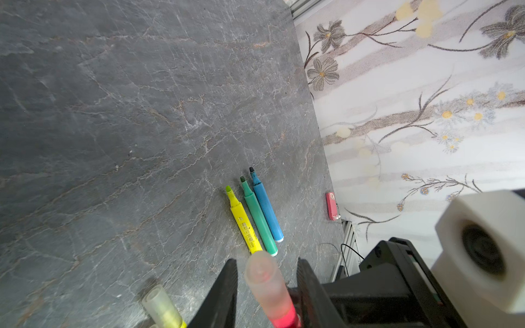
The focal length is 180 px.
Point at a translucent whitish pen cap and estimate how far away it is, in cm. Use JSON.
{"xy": [157, 303], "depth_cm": 14.3}
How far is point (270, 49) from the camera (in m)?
0.399
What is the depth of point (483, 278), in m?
0.073
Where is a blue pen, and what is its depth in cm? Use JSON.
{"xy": [259, 190], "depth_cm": 26.8}
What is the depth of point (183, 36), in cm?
21.8
